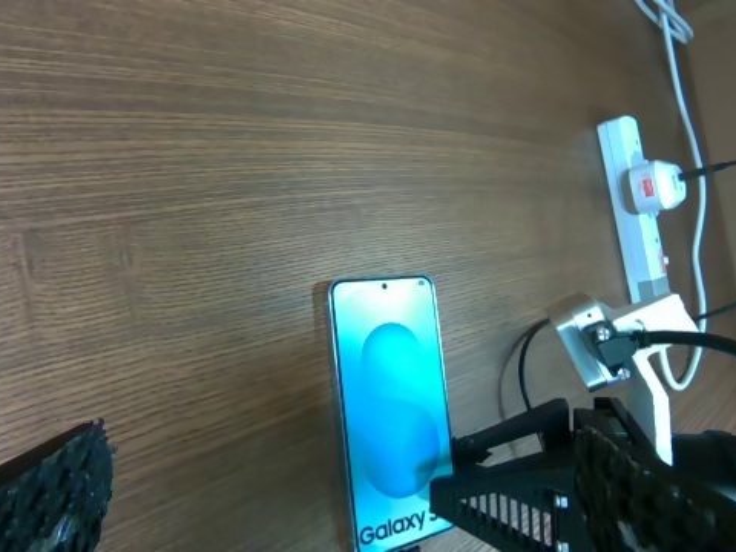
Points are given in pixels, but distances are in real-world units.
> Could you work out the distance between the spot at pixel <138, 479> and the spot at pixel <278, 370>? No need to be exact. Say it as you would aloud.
seventy-six millimetres
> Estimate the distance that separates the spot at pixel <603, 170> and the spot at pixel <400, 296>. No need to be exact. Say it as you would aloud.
three hundred forty-five millimetres
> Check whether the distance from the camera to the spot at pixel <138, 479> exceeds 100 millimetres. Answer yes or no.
yes
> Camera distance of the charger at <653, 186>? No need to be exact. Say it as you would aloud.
four hundred eighty-two millimetres
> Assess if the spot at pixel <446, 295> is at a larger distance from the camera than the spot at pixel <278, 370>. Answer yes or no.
yes
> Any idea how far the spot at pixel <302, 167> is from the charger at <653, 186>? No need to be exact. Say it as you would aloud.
three hundred seventy-six millimetres
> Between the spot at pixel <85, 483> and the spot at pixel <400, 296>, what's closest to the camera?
the spot at pixel <85, 483>
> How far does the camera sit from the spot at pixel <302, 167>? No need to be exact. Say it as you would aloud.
two hundred seventy-one millimetres
